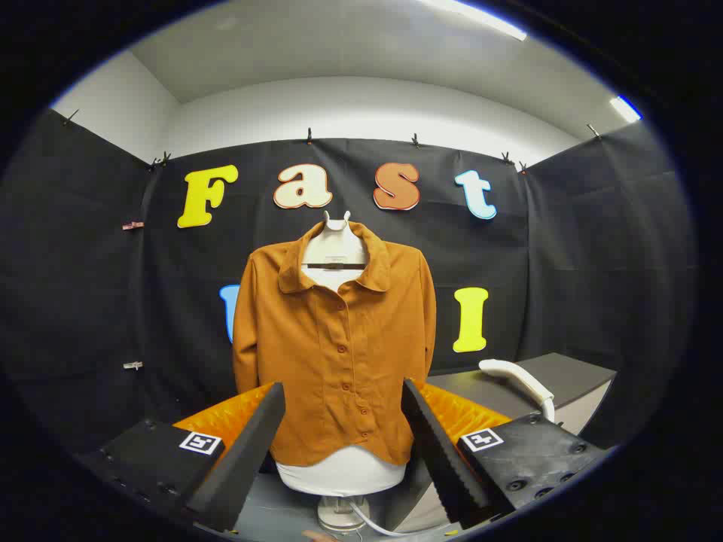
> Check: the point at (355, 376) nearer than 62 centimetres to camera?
Yep
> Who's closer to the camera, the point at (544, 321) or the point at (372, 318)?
point at (372, 318)
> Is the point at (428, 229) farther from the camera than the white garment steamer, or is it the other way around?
point at (428, 229)
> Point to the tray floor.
Tray floor not found
